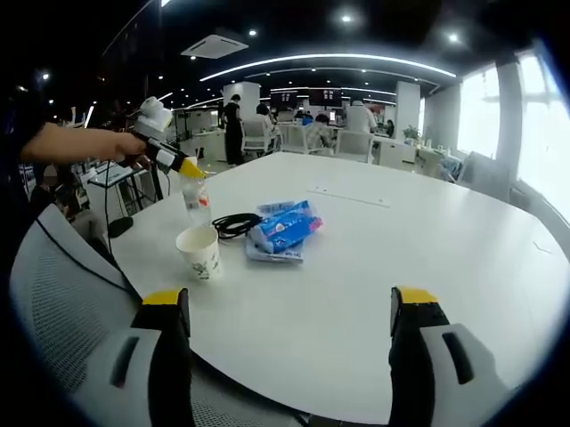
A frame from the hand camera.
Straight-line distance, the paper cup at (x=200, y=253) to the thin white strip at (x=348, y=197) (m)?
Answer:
0.495m
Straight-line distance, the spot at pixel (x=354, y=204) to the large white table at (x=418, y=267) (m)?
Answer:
0.295m
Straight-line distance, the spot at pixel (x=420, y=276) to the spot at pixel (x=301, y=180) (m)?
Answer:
0.573m
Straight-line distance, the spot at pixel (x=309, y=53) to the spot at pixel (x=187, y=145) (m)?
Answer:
4.452m
